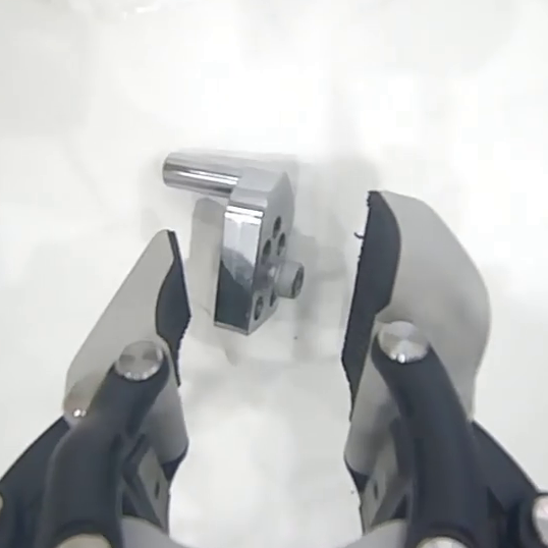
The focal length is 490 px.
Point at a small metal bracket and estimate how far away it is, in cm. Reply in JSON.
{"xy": [260, 274], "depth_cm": 11.9}
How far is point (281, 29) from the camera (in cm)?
12.7
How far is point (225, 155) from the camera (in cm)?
13.4
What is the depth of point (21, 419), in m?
0.155
